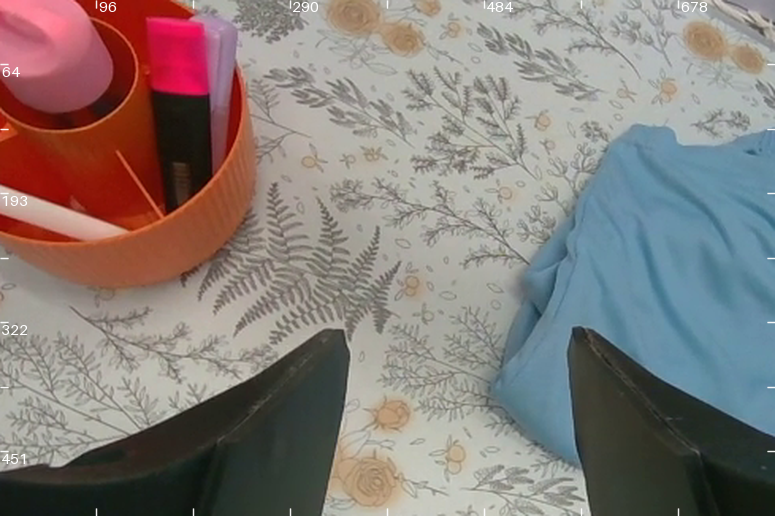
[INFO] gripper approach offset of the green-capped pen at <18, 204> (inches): 5
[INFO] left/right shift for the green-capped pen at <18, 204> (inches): 8 left
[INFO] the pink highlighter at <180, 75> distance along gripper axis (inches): 7
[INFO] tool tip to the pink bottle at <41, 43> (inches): 8
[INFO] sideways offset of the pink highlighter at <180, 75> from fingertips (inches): 5 left
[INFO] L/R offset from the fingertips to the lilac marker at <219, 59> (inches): 5 left
